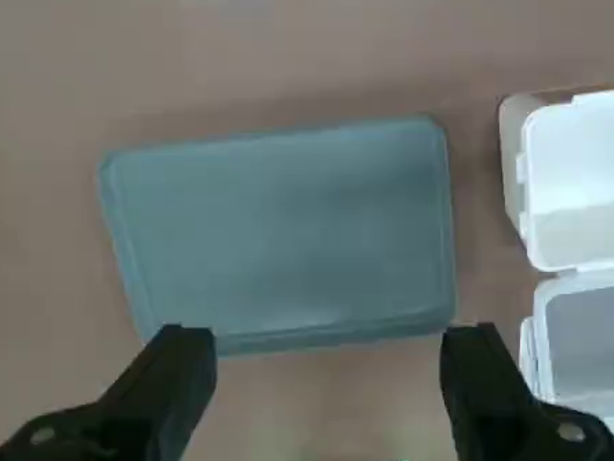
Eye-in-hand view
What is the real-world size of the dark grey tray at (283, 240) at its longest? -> I make the dark grey tray at (283, 240) about 0.354 metres.
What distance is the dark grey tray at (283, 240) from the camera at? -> The camera is 0.561 metres from the dark grey tray at (283, 240).
